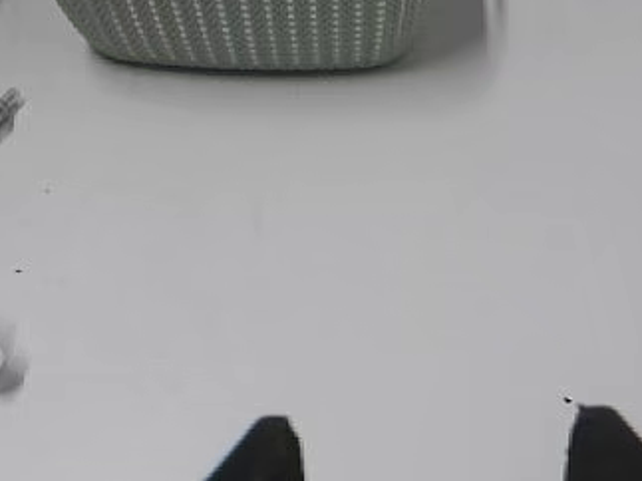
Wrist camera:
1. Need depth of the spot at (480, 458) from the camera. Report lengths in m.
~0.357 m
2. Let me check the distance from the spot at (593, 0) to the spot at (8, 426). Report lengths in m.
~0.366 m
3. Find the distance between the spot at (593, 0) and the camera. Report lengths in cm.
~53.3 cm
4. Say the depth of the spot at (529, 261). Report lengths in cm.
~41.6 cm
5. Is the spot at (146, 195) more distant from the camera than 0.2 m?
yes
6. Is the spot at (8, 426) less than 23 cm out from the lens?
no
